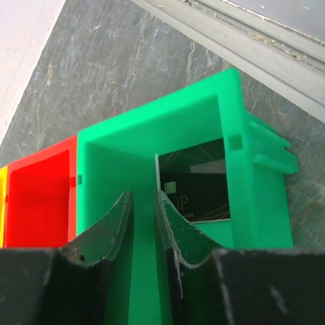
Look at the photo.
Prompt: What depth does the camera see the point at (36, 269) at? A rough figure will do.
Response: 31 mm

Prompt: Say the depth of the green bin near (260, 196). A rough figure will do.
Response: 131 mm

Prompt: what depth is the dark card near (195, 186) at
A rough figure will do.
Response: 207 mm

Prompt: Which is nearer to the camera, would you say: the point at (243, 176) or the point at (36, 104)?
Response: The point at (243, 176)

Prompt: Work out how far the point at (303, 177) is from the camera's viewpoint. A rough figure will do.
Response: 180 mm

